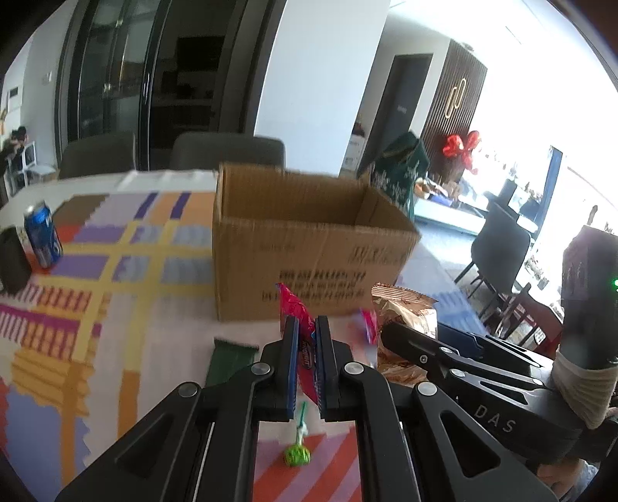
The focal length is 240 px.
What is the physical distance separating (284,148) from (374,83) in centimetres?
343.3

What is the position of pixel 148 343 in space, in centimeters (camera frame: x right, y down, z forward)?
(-18.8, 9.6, 22.5)

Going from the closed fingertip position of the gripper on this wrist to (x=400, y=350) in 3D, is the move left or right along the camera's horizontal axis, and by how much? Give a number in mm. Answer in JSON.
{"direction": "right", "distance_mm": 55}

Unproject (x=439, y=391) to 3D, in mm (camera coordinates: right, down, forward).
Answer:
(43, 42, 60)

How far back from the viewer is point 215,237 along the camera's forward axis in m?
0.195

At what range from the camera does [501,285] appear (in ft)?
3.477

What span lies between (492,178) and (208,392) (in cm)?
385.4

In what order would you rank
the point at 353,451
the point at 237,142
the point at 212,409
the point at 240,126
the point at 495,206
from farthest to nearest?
1. the point at 240,126
2. the point at 495,206
3. the point at 237,142
4. the point at 353,451
5. the point at 212,409

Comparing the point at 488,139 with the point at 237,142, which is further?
the point at 488,139

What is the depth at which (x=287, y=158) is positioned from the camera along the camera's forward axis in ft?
4.543

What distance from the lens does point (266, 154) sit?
68.6cm

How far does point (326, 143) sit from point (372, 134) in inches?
92.29

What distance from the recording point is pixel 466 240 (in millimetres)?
2656

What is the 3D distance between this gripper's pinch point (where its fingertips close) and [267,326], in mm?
175

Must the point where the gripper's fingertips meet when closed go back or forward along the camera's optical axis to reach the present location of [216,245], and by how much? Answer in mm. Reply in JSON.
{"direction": "forward", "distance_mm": 69}

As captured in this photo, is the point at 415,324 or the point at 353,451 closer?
the point at 415,324

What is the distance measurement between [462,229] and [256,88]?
2.865 m

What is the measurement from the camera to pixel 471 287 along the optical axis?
5.857ft

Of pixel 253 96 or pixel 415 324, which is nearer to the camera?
pixel 415 324

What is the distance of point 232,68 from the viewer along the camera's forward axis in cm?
107.0

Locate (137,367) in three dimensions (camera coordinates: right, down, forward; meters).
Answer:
(-0.190, 0.118, 0.199)

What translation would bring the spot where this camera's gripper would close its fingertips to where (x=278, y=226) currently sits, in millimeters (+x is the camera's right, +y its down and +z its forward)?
(-23, -66, 69)

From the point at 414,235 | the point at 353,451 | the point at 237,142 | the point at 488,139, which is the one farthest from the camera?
the point at 488,139

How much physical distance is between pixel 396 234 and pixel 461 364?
0.170 m

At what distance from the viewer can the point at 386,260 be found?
26.5 cm

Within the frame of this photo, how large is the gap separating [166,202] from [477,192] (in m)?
3.644

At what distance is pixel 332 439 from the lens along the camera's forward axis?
19.7 cm
